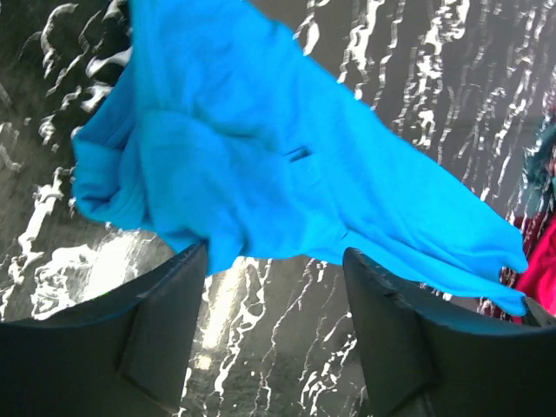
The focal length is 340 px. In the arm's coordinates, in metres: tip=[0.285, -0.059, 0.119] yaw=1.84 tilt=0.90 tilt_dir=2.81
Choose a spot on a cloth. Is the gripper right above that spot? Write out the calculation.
Cloth: at (224, 142)
Where the gripper would land: (212, 229)
Error right in the picture ≈ 0.015 m
Error up in the picture ≈ 0.052 m
Picture right, in the arm's axes = (cos(yaw), sin(yaw)) = (cos(1.84), sin(1.84)) = (-0.266, 0.964)
Picture up, in the arm's axes = (-sin(yaw), cos(yaw)) = (-0.964, -0.266)
Move = error right × picture right + error up × picture up = 0.015 × (-0.266, 0.964) + 0.052 × (-0.964, -0.266) = (-0.054, 0.001) m
Goal = tip + move = (0.285, -0.059) + (-0.054, 0.001) = (0.231, -0.058) m
Length of the move = √((-0.054)² + 0.001²) = 0.054 m
Lined up (within 0.02 m)? 0.054 ≥ 0.02, so no
